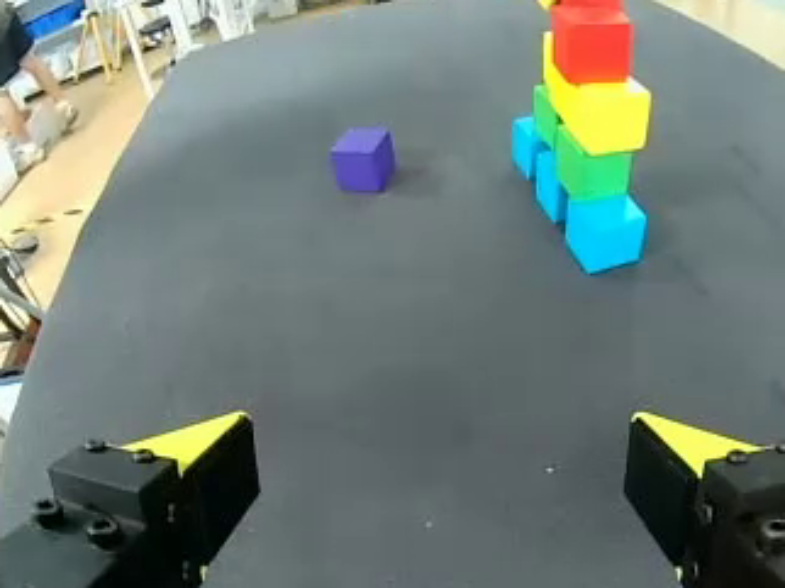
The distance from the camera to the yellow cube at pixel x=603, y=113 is 22.0 cm.
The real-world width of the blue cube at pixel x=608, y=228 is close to 4.0 cm.
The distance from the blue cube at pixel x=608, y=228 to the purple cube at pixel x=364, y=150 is 15.4 cm.
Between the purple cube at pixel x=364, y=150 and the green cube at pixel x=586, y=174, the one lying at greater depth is the purple cube.
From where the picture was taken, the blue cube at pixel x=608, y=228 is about 24.3 cm away.
